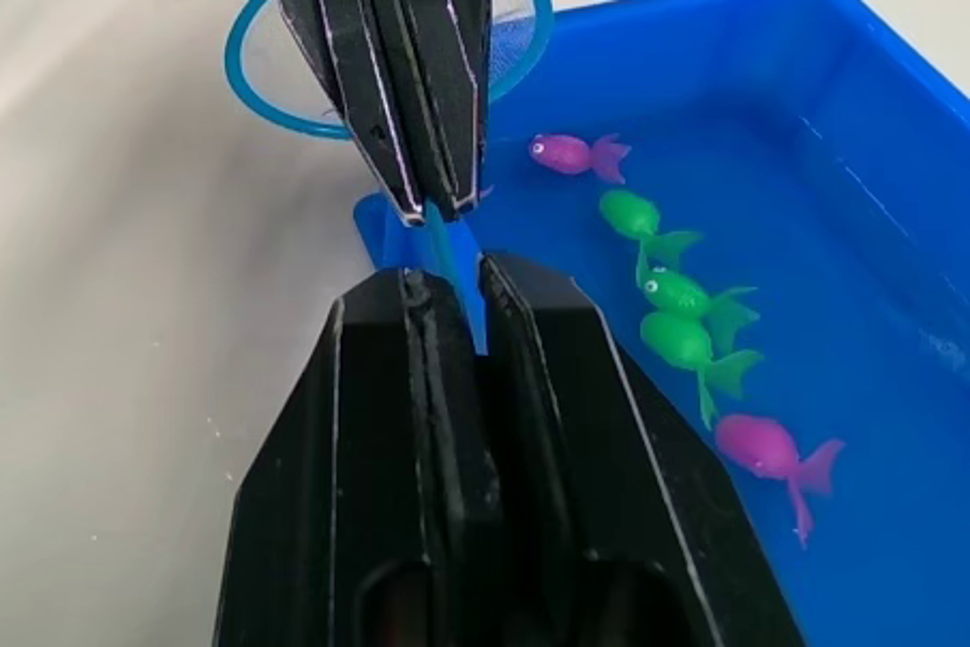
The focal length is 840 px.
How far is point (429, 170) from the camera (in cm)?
12.0
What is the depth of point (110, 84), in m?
0.348
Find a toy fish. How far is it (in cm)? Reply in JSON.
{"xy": [669, 292], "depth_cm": 25.7}
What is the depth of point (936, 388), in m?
0.257
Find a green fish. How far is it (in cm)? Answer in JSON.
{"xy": [677, 337], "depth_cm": 24.5}
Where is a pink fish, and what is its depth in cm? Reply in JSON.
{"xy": [555, 153], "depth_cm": 29.0}
